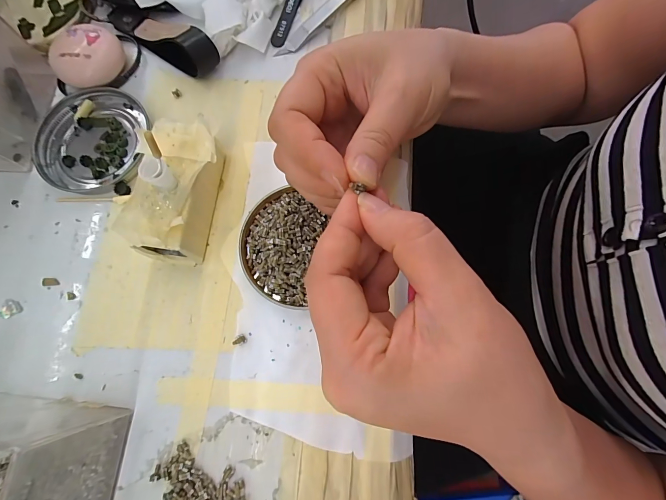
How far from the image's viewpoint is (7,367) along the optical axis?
198mm

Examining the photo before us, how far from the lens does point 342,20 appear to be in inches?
9.80

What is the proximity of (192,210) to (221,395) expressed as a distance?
0.359 feet

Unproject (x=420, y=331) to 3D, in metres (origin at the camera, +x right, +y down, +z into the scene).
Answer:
(0.032, 0.030, 0.118)

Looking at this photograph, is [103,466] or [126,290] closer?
[103,466]

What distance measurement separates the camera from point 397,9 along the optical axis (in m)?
0.25

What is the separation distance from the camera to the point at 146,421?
0.19 m

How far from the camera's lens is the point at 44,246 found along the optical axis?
0.713 ft

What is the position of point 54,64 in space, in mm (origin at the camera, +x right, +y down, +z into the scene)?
(-194, -129, 228)

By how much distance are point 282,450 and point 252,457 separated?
17 millimetres

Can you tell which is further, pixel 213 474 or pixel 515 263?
pixel 515 263

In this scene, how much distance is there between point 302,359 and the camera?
19.1cm

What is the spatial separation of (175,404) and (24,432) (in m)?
0.08

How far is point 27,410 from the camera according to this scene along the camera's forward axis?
0.620 ft

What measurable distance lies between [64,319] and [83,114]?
0.14m

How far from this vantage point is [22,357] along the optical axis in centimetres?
20.0

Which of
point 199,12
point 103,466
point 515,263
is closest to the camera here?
point 103,466

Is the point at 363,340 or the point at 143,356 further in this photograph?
the point at 143,356

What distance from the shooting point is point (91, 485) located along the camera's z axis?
6.70 inches

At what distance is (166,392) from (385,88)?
0.21 m

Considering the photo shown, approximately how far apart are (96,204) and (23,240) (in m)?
0.05

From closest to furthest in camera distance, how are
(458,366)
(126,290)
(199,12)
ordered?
(458,366)
(126,290)
(199,12)

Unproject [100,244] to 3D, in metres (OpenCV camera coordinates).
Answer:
(-0.154, -0.003, 0.215)
